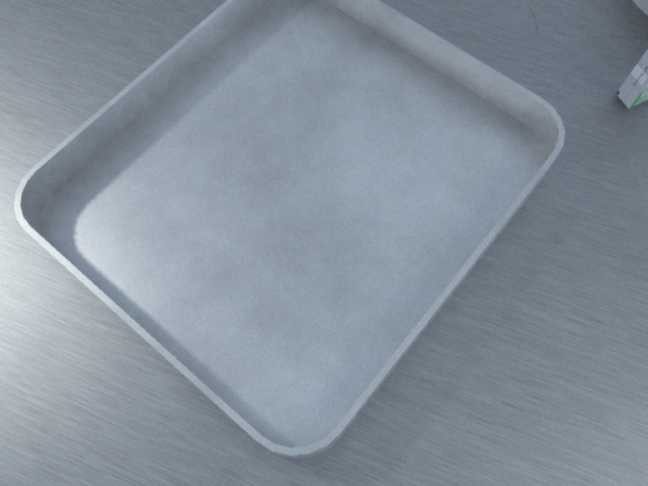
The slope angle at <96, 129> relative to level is 90°.
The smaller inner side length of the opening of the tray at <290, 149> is 0.17 m.
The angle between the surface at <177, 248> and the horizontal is 0°.
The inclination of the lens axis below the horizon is 67°.
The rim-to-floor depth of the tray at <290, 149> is 0.02 m.
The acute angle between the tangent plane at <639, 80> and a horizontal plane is 90°.
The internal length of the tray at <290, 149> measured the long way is 0.19 m.
